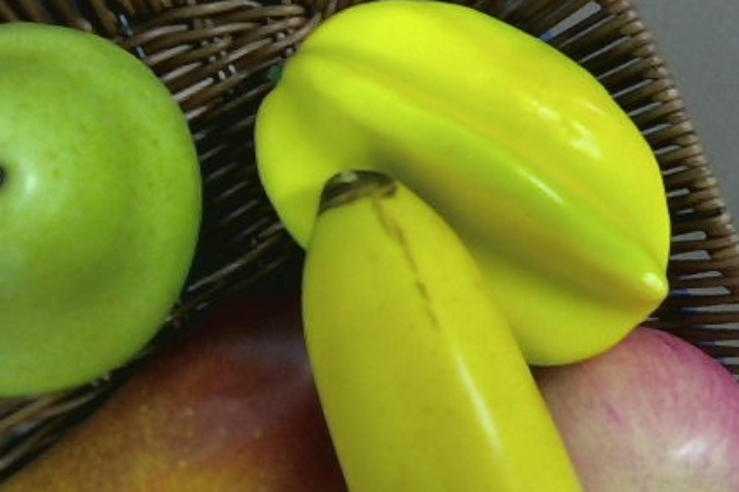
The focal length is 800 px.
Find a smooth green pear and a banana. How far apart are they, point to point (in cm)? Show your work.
Smooth green pear: pixel (57, 176), depth ≈ 13.8 cm
Banana: pixel (460, 479), depth ≈ 12.7 cm
Gap in the image plane ≈ 8.5 cm
Depth gap = 13.8 − 12.7 = 1.1 cm
Total distance = √(gap in the image plane² + depth gap²) = √(8.5² + 1.1²) = 8.6 cm
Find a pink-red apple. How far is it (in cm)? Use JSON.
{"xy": [675, 453], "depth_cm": 17.3}
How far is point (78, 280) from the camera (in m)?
0.145
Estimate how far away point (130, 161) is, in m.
0.152
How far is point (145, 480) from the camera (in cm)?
16.1
